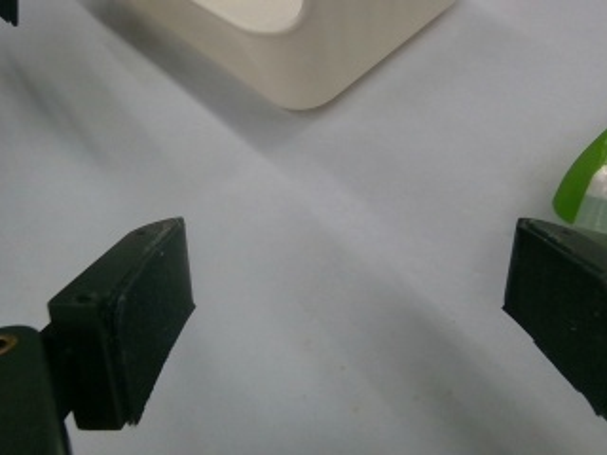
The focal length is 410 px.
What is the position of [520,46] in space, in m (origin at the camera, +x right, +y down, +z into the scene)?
(0.106, -0.088, 0.194)

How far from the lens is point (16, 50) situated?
28.0 centimetres

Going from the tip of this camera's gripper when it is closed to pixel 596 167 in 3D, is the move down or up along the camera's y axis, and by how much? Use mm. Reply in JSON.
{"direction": "up", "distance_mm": 25}

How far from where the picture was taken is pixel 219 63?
213mm

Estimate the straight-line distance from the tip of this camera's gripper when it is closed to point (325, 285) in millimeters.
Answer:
40

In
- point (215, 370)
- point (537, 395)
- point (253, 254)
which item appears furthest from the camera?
point (253, 254)

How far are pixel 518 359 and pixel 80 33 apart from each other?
1.016 feet

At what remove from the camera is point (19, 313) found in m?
0.17

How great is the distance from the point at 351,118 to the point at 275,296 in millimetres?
91

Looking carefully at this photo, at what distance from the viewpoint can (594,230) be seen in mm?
122

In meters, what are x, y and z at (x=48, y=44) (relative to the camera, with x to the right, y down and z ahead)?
(-0.165, -0.119, 0.275)

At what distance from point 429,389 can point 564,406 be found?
0.123ft

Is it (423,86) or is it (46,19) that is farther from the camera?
(46,19)

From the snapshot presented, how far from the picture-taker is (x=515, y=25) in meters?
0.20

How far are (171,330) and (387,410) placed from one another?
0.07 m

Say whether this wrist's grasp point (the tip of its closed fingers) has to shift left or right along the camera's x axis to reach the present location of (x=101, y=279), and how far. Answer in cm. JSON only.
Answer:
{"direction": "left", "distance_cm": 4.8}

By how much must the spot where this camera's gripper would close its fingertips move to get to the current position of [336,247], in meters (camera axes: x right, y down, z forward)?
(-0.002, 0.001, 0.044)

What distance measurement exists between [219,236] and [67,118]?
0.429 ft

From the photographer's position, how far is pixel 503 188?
154 millimetres

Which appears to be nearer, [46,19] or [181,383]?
[181,383]

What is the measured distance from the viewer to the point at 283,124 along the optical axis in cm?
19.7

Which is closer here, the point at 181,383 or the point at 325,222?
the point at 181,383

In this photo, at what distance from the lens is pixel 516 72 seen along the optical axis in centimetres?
18.5

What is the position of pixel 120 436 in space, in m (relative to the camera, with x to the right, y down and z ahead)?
(-0.059, 0.068, 0.137)

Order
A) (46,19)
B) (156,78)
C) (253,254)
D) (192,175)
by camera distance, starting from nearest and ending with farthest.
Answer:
(253,254) < (192,175) < (156,78) < (46,19)

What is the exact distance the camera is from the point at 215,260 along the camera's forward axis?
164 millimetres

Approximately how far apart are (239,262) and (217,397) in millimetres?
49
